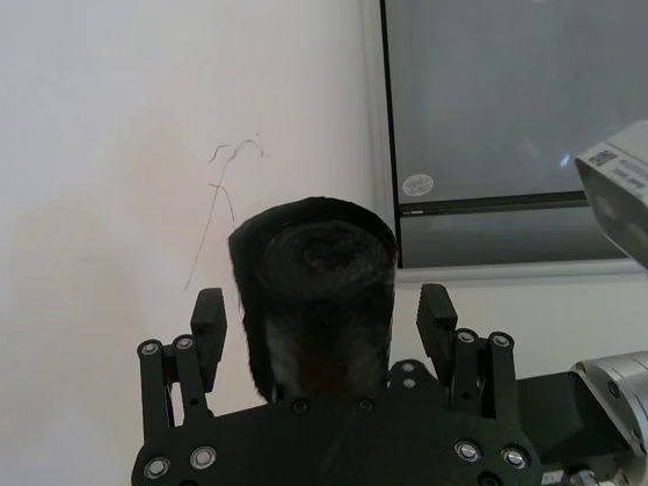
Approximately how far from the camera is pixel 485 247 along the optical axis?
102.0 cm

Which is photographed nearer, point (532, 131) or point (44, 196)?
point (44, 196)

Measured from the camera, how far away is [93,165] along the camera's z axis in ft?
0.73

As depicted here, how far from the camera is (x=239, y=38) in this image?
0.37 meters

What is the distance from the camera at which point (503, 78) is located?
866mm

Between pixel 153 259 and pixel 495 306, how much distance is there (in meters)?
0.66

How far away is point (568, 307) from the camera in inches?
30.39

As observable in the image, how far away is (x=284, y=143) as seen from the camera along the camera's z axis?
0.47 metres

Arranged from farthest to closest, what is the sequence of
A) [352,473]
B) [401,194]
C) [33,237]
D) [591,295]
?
[401,194] → [591,295] → [33,237] → [352,473]

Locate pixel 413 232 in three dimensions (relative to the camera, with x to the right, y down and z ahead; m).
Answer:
(0.200, -0.023, 1.032)

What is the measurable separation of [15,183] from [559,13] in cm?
91.1

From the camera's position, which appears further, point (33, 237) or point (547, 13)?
point (547, 13)

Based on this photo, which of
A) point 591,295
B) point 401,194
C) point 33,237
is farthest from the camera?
point 401,194

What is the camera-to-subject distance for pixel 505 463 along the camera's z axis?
10.8 centimetres

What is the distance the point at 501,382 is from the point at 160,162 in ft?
0.72

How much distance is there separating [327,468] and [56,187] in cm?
17.2

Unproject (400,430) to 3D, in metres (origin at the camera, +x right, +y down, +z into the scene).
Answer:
(0.019, 0.047, 0.115)

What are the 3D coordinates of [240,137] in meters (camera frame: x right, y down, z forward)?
(-0.068, -0.086, 0.373)

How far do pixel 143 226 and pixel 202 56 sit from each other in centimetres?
13.5

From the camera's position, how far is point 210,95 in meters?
0.33

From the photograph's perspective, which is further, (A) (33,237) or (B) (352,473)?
(A) (33,237)

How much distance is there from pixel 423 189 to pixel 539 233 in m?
0.27

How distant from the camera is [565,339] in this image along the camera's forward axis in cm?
76.0
